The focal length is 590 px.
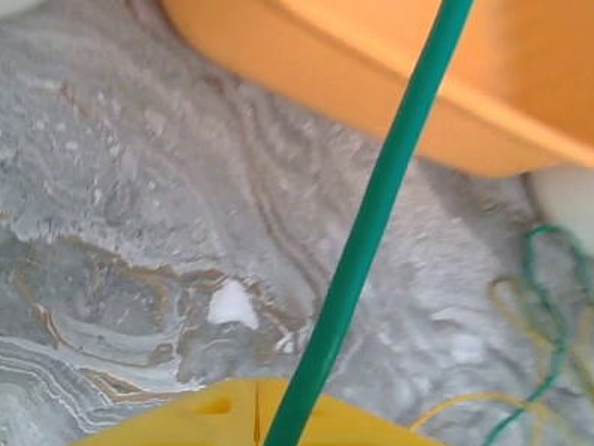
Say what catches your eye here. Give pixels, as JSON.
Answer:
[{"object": "green wire", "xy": [360, 251]}]

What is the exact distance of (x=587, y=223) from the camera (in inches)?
13.14

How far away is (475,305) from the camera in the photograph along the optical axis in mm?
305

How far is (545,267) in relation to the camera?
13.79 inches

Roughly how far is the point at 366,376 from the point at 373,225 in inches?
7.92

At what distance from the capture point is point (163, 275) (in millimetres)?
206

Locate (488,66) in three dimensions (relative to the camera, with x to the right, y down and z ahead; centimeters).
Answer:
(11.3, -9.3, 35.1)

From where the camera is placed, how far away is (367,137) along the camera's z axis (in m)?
0.286

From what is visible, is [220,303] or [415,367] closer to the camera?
[220,303]

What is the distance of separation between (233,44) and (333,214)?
8.9 cm

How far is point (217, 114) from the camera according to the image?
0.236m

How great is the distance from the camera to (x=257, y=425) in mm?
74

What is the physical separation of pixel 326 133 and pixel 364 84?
0.186 ft

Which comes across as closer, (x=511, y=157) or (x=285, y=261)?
(x=285, y=261)

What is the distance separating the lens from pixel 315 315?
0.242m

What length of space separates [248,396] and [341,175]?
0.634ft

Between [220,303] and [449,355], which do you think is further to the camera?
[449,355]

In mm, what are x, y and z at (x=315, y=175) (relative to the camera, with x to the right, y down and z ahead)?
(8, -21, 260)
